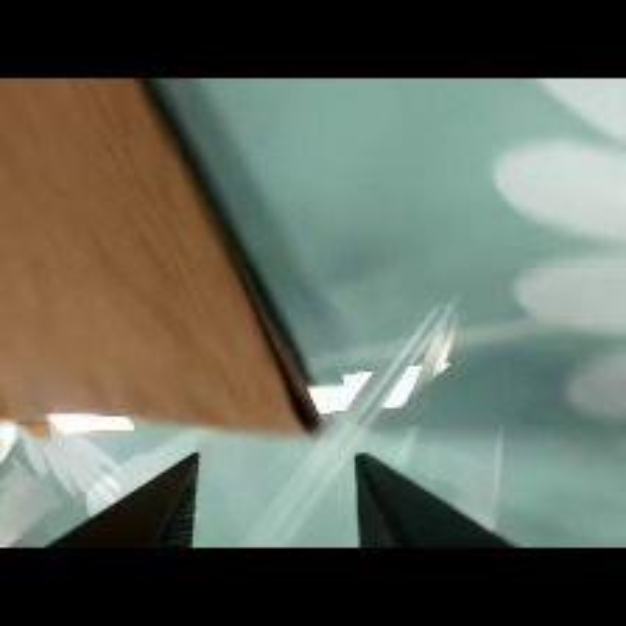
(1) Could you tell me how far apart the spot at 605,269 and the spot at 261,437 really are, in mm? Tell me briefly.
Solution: Estimated: 133 mm.
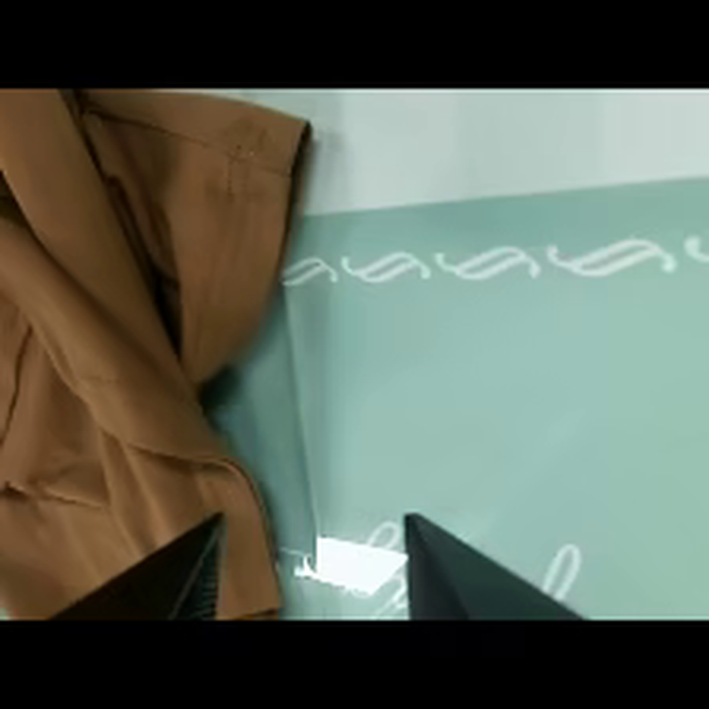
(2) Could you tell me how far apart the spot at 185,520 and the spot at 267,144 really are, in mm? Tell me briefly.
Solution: Estimated: 153 mm.
